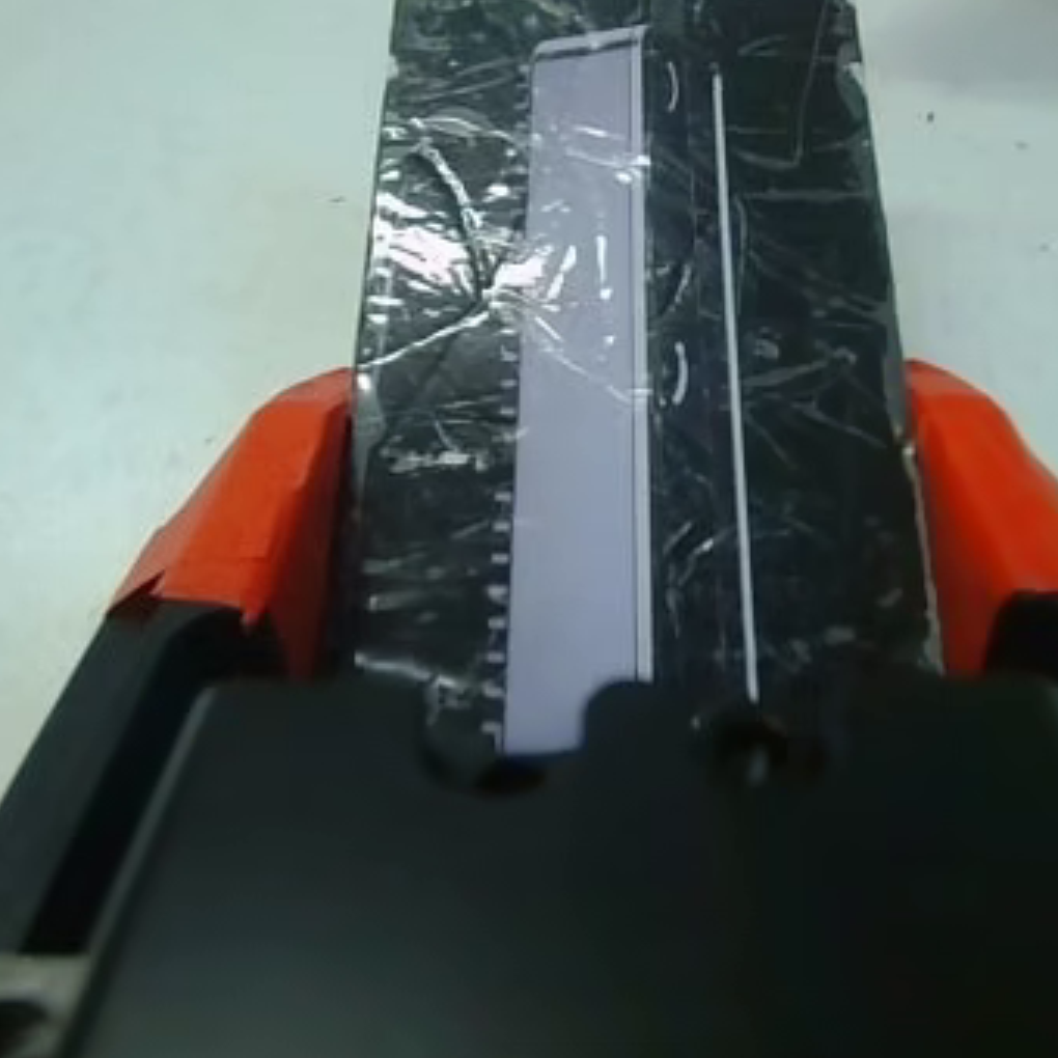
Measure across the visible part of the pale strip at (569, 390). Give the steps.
Real size ≈ 1.5 cm
Opposite edges: (521, 390), (649, 390)
Size in pixels = 649 − 521 = 128 px
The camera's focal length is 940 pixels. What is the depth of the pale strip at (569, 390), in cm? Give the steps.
Depth = focal length × real size / size in pixels = 940 × 1.5 / 128 = 11.0 cm
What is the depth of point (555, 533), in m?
0.101
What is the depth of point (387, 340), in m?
0.112
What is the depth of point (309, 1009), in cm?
4.4
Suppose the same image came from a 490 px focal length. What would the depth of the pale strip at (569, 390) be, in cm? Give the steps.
Depth = focal length × real size / size in pixels = 490 × 1.5 / 128 = 5.7 cm
